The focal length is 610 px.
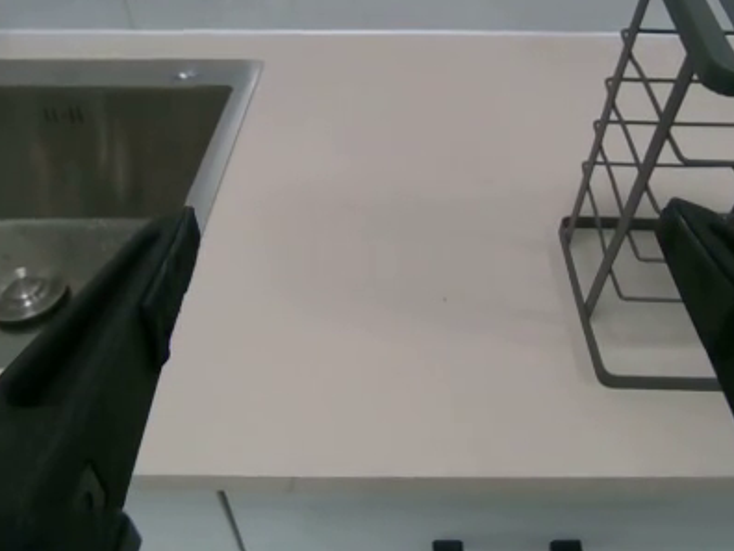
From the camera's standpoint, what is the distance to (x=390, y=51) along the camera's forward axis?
0.693m

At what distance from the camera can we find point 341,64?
2.199ft

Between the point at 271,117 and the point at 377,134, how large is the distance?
10.7cm

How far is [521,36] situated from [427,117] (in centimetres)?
23.8

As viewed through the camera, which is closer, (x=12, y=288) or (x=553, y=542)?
(x=553, y=542)

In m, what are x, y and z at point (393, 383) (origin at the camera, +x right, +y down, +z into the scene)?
(0.016, 0.065, 0.368)

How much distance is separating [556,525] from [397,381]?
143 millimetres

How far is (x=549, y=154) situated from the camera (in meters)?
0.543

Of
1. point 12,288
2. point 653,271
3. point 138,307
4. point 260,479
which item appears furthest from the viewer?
point 12,288

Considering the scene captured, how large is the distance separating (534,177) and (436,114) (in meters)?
0.132

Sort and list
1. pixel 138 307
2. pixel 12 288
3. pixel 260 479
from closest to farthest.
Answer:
pixel 138 307 → pixel 260 479 → pixel 12 288

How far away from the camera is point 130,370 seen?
0.098 m

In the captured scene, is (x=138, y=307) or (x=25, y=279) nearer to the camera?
(x=138, y=307)

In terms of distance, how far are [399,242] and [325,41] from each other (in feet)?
1.209

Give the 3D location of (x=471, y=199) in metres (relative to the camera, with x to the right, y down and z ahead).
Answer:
(0.085, -0.062, 0.495)

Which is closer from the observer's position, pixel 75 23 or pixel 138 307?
pixel 138 307

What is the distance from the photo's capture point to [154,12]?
0.729 metres

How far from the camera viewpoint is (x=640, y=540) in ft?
1.300

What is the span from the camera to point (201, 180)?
0.512 metres

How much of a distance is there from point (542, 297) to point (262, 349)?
0.193m

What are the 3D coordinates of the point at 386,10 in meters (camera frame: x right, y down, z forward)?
(0.022, -0.322, 0.724)

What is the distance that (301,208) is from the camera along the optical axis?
48.7cm

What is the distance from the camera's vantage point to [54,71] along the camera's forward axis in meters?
0.661
